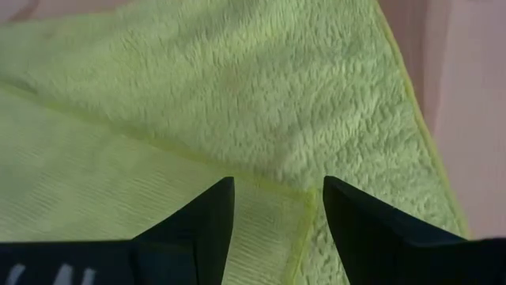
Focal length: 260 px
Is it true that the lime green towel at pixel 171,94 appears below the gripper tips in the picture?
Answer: no
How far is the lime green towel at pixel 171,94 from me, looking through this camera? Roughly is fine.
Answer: around 15 cm
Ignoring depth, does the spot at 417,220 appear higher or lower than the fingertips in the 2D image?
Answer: lower
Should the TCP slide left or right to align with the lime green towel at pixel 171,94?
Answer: left
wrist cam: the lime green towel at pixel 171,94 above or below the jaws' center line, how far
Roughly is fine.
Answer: up by 3 cm
